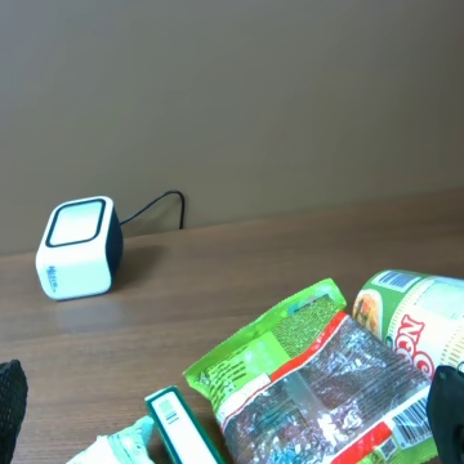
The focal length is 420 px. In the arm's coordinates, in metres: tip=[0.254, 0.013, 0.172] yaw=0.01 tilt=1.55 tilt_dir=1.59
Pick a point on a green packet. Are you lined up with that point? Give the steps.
Green packet: at (317, 398)
Where the gripper would land if lowered vertically: below the image
Error right in the image: about 0.030 m
Error up in the image: about 0.118 m
Image right, in the arm's axes = (cos(yaw), sin(yaw)) = (cos(0.01), sin(0.01)) = (1.000, 0.010)
Image up, in the arm's axes = (-sin(yaw), cos(yaw)) = (-0.010, 1.000)
Move = error right * image right + error up * image up = 0.030 * (1.000, 0.010) + 0.118 * (-0.010, 1.000) = (0.029, 0.118) m
Goal = tip + move = (0.254, 0.013) + (0.029, 0.118) = (0.283, 0.131) m
Length of the move = sqrt(0.029^2 + 0.118^2) = 0.122 m
Lined up (within 0.02 m)? 0.122 >= 0.02, so no
